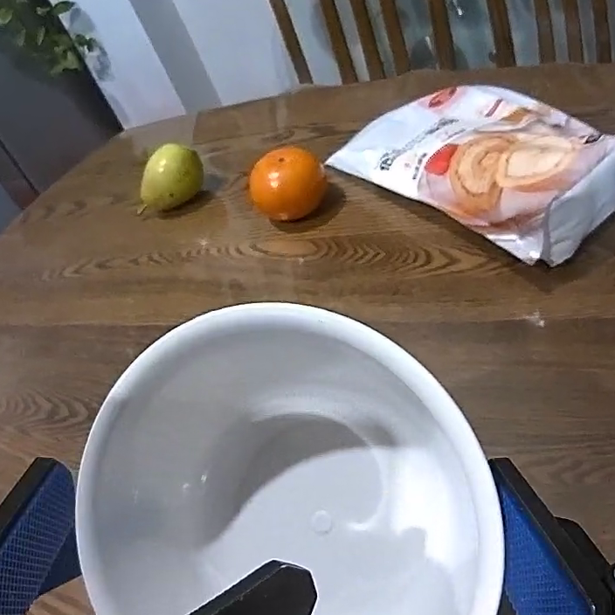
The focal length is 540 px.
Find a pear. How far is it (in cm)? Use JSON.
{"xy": [173, 176], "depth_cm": 46.2}
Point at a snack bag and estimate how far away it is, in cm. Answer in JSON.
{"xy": [528, 176], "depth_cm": 29.1}
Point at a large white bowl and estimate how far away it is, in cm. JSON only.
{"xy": [270, 432], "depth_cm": 15.2}
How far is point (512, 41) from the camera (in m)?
0.949
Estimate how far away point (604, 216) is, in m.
0.302
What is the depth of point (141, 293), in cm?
43.6
